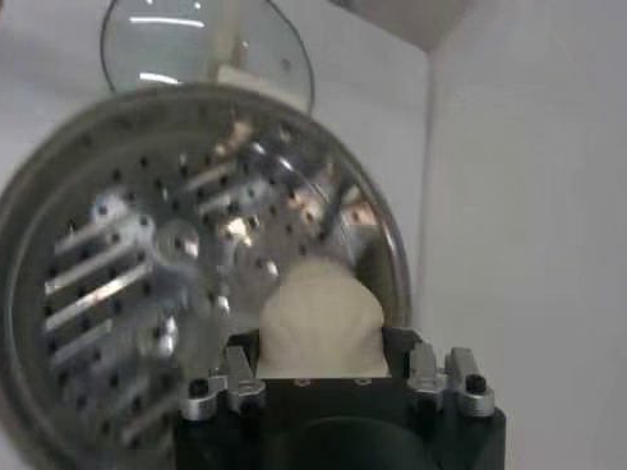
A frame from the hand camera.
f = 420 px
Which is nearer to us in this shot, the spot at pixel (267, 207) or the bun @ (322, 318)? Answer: The bun @ (322, 318).
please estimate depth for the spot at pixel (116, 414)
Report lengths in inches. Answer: 11.7 inches.
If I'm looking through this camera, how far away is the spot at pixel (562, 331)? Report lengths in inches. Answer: 16.5 inches.
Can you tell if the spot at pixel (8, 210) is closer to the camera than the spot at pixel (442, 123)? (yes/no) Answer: Yes.
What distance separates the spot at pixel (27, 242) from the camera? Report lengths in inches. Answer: 11.5 inches.
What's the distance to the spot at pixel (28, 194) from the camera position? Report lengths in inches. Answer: 10.4 inches.
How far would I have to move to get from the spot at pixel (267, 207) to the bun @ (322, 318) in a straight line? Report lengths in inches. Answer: 6.8 inches.
